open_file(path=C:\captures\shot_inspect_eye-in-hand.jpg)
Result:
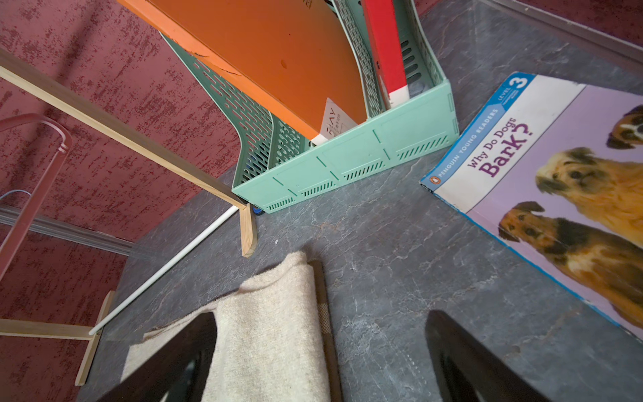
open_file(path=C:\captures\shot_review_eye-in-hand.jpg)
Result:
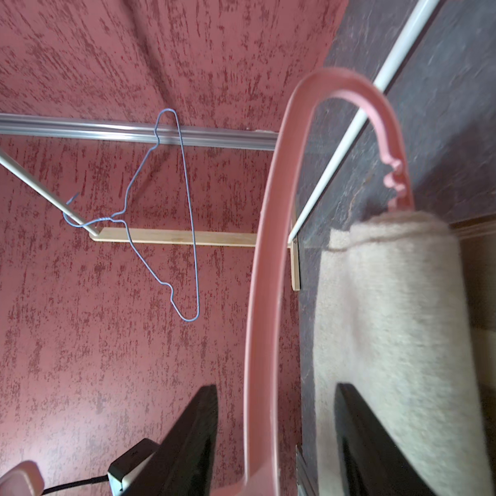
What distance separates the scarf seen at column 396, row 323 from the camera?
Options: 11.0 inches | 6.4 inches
6.4 inches
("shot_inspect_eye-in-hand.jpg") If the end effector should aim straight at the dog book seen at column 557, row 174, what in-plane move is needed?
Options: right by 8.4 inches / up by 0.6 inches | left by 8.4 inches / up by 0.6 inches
right by 8.4 inches / up by 0.6 inches
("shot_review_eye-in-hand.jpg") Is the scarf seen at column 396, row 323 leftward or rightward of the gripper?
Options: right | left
right
